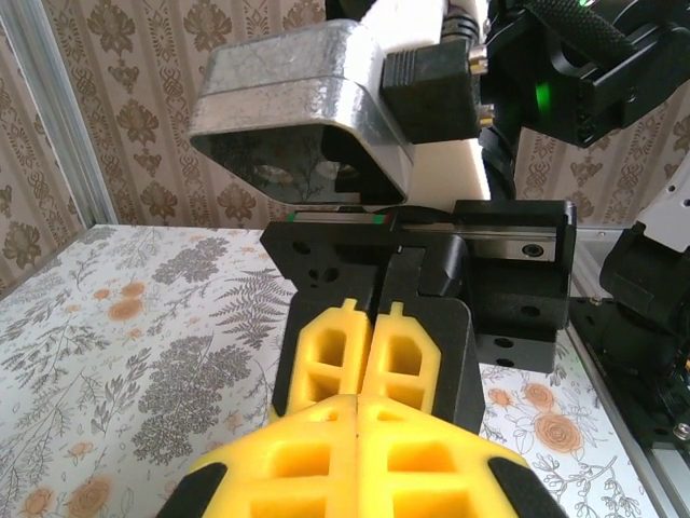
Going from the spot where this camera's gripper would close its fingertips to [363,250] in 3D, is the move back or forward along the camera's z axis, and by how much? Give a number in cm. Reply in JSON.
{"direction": "forward", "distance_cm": 3.8}

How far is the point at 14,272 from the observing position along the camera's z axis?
23.78 inches

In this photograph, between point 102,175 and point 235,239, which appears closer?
point 235,239

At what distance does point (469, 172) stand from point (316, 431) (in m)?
0.08

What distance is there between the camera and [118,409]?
0.40m

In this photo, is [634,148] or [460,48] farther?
[634,148]

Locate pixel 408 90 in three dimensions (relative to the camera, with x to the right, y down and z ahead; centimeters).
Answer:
(1.2, -3.4, 8.5)

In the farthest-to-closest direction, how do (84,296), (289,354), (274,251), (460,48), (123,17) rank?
1. (123,17)
2. (84,296)
3. (274,251)
4. (289,354)
5. (460,48)

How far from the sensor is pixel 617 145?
627 millimetres

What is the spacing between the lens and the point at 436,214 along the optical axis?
13.7 cm

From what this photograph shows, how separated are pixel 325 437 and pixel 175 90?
0.69m

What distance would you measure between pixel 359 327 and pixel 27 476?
15.16 inches

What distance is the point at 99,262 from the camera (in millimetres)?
613

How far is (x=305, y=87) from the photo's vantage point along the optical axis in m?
0.08

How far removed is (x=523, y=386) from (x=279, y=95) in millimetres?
416

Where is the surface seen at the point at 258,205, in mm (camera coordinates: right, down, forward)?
(-158, -94, 733)

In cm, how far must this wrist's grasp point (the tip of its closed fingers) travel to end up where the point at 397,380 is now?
1.8

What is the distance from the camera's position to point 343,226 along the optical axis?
139mm

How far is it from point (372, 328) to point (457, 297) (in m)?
0.03

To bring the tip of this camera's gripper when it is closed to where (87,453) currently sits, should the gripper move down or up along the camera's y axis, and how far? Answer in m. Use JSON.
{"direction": "down", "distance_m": 0.134}

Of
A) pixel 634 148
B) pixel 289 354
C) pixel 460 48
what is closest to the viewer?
pixel 460 48

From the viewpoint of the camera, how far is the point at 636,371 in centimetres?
40.9

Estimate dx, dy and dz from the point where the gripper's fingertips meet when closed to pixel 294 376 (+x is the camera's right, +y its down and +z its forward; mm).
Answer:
(-17, -1, 26)

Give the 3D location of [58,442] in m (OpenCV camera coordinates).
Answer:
(-0.257, 0.162, 0.368)

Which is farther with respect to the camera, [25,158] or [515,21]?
[25,158]

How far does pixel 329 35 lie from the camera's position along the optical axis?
0.259ft

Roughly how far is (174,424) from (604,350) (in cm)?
43.4
